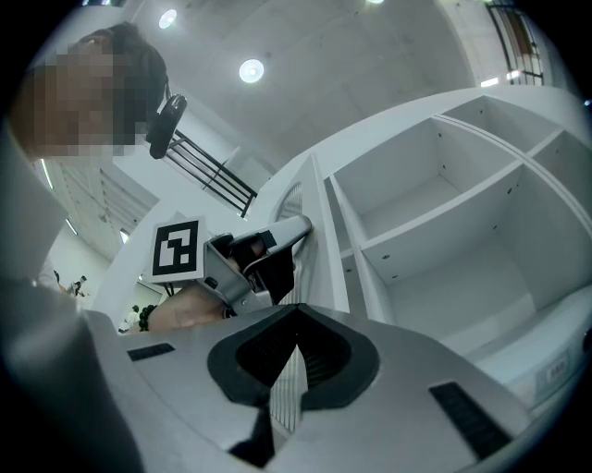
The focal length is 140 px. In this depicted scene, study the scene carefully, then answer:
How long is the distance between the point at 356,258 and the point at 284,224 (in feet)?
0.476

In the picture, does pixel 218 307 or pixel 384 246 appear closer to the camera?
pixel 218 307

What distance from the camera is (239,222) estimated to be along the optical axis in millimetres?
1722

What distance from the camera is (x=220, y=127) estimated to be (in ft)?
8.362

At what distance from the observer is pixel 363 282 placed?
0.204 meters

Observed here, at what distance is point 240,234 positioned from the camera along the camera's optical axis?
1.654m

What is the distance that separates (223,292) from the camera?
110mm

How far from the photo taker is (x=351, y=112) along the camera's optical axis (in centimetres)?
310.5

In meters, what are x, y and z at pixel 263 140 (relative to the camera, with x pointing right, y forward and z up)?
(-0.961, 3.521, 2.724)

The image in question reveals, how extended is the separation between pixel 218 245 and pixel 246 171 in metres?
4.167

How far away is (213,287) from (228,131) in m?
3.855

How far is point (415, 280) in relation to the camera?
0.311 m

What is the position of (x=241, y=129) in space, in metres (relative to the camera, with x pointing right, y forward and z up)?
(-1.374, 2.895, 2.660)

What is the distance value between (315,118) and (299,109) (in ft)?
1.787

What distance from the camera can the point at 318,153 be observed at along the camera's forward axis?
4.709ft

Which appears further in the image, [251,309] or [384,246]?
[384,246]

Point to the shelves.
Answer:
(435, 223)

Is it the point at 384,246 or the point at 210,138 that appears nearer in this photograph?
the point at 384,246
